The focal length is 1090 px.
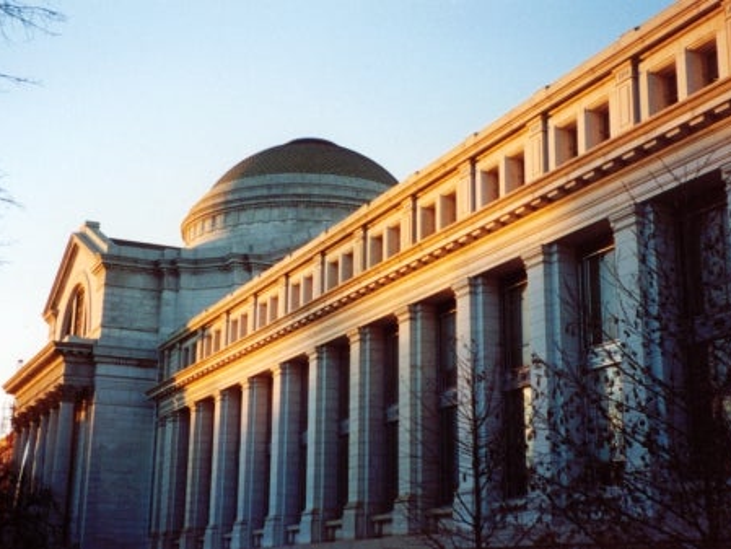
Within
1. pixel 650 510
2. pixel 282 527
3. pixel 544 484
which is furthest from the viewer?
pixel 282 527

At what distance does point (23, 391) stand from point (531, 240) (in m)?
50.1

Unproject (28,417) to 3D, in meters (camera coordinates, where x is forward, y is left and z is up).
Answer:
(69.85, 21.68, -9.21)

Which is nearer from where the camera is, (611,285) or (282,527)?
(611,285)

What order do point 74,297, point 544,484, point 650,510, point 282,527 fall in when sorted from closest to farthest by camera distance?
point 544,484 → point 650,510 → point 282,527 → point 74,297

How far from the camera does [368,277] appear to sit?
37.8 meters

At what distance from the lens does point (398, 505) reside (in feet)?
113

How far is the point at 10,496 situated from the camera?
5206cm

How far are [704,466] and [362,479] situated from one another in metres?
22.0

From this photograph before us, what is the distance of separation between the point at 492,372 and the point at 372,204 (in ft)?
31.3

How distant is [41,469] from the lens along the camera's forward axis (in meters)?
63.9

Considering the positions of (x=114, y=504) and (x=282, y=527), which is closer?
(x=282, y=527)

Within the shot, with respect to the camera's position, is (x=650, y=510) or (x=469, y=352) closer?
(x=650, y=510)

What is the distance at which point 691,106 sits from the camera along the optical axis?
24.5 metres

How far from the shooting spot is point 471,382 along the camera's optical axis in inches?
1124

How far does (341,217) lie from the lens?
67926 millimetres

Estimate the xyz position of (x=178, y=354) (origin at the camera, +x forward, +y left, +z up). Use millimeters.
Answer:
(59278, 10206, -4348)

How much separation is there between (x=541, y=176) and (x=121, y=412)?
121 ft

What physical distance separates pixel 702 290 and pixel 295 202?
1740 inches

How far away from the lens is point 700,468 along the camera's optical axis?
1730 centimetres

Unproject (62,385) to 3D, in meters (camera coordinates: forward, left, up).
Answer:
(59.44, 16.57, -6.06)

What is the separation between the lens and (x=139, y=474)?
59351 millimetres

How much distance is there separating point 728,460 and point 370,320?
21.8m
